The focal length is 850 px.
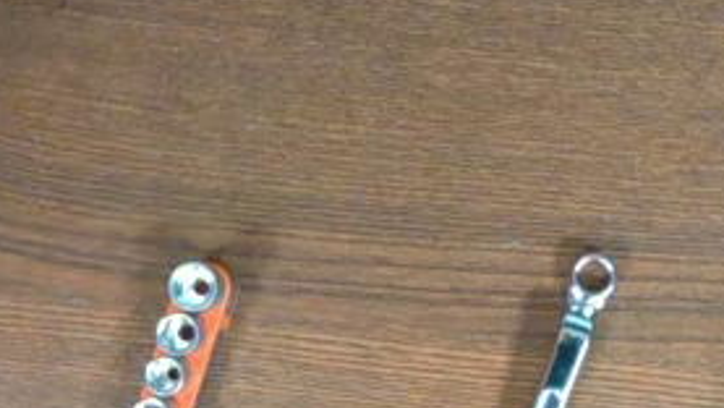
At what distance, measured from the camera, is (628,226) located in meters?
0.286

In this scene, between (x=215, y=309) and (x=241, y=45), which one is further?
(x=241, y=45)

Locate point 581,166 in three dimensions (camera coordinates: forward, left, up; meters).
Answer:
(0.292, -0.077, 0.013)

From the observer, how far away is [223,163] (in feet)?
1.014

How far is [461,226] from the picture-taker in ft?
0.965

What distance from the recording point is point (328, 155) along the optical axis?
11.98 inches

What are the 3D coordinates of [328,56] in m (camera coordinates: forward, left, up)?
(0.310, 0.011, 0.052)

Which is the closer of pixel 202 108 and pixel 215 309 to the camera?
pixel 215 309

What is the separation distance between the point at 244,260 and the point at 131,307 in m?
0.042

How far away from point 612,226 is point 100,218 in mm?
178

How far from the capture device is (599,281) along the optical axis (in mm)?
285

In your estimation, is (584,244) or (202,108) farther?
(202,108)

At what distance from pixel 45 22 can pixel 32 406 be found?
135 mm

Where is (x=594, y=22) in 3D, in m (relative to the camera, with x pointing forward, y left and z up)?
(0.298, -0.083, 0.065)

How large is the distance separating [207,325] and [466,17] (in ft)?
0.456

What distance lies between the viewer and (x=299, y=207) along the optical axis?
30.3 cm

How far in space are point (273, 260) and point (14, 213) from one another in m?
0.092

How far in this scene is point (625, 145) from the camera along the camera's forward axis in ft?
0.953

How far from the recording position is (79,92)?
32.0cm

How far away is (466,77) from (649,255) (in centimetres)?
9.0

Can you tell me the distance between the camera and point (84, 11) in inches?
12.75
